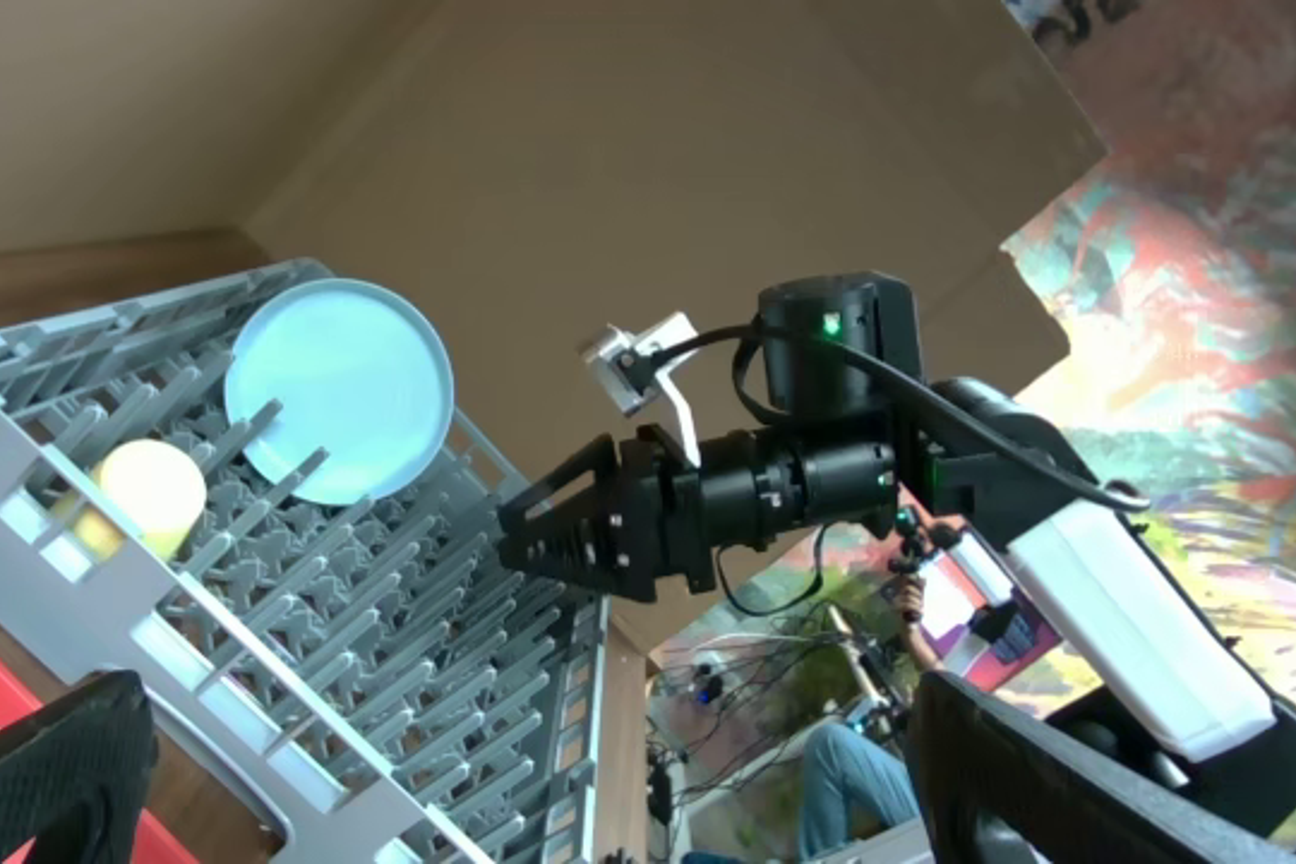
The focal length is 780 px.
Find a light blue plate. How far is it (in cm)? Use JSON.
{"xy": [339, 349], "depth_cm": 65.9}
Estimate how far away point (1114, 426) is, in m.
2.176
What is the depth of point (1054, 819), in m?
0.069
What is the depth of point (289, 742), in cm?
43.4
